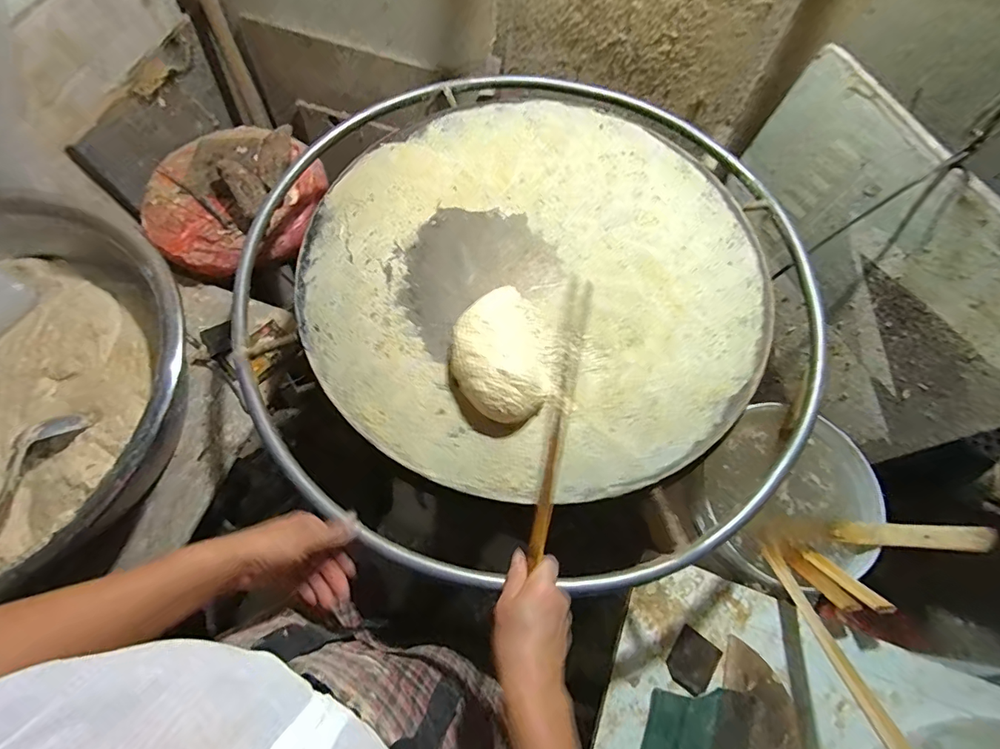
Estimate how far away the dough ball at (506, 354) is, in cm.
55.8
